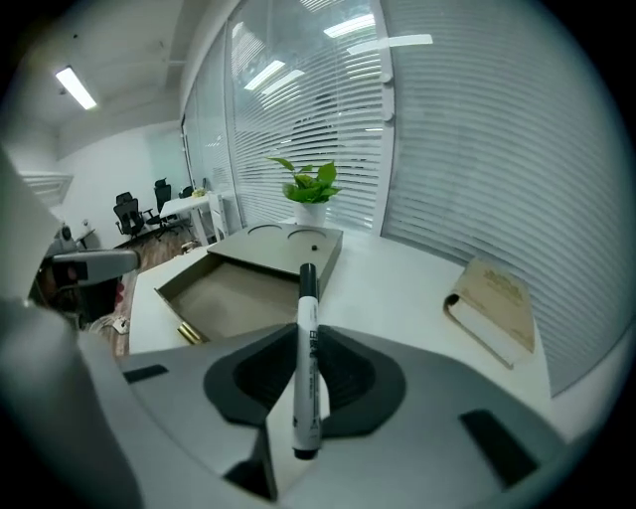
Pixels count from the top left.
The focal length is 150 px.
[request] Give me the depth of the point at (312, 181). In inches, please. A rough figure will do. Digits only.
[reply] 15
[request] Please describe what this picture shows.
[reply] A white marker with black ends is in front of the gripper, with an open shallow box, a leafy green potted plant and a tan book-like object on a white surface beyond it.
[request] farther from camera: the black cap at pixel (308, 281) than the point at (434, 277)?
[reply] no
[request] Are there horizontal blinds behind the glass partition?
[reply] Yes, there are.
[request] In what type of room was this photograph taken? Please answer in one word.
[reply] Office
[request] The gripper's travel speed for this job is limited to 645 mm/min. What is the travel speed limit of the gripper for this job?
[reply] 645 mm/min
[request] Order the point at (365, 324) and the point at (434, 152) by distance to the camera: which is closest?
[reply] point at (365, 324)
